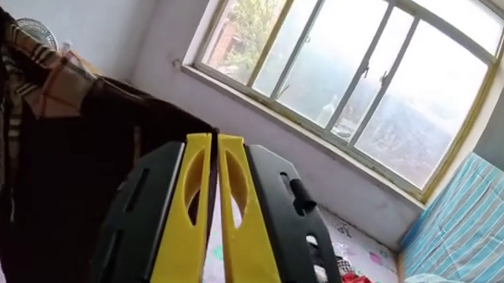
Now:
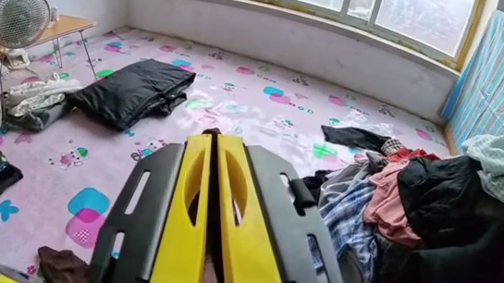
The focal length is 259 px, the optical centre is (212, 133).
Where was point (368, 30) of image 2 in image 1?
[346, 152]
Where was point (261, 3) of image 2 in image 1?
[254, 101]
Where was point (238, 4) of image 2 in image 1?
[233, 96]
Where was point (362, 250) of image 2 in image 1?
out of view
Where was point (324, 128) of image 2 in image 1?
hidden
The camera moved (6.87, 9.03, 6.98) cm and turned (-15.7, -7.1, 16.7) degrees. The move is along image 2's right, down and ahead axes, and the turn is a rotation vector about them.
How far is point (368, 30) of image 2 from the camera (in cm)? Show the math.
Match in image 1: (346, 152)
Lens distortion: too large to triangulate
Depth: about 211.9 cm
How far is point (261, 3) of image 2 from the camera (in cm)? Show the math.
Match in image 1: (254, 101)
Lens distortion: too large to triangulate
Depth: about 235.2 cm
